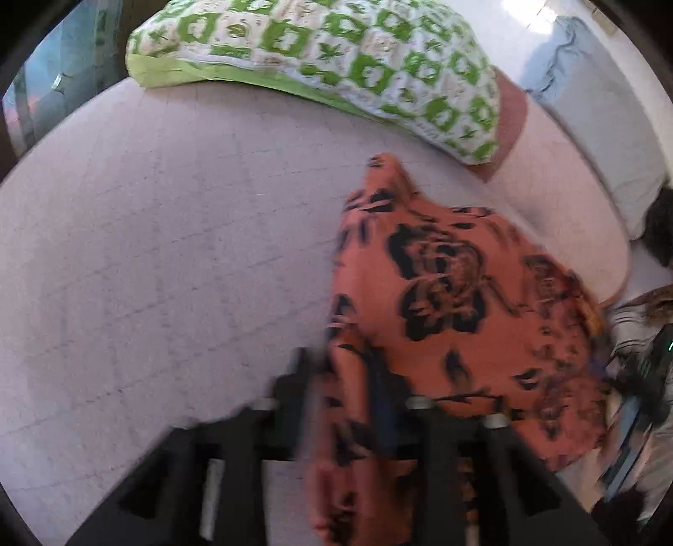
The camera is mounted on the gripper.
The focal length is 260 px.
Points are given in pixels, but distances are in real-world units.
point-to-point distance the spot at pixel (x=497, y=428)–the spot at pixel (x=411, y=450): 3.0 cm
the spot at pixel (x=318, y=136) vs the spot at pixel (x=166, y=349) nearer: the spot at pixel (x=166, y=349)
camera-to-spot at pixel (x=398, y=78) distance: 18.4 cm
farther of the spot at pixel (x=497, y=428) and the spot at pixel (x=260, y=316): the spot at pixel (x=260, y=316)
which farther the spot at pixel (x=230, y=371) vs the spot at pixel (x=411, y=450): the spot at pixel (x=230, y=371)
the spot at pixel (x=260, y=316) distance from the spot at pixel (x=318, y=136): 18.3 cm
